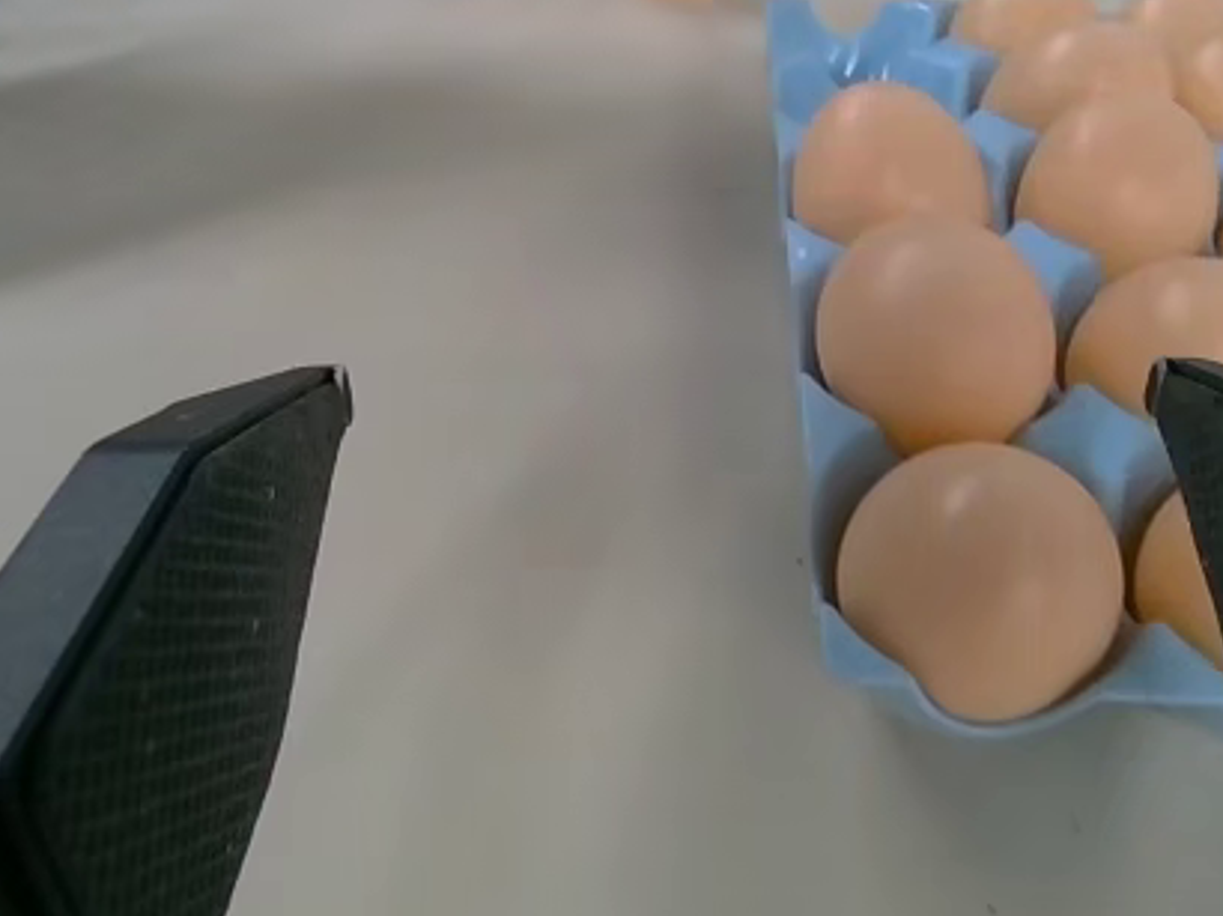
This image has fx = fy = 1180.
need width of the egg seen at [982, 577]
4.1 centimetres

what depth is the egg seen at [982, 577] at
17.6 centimetres

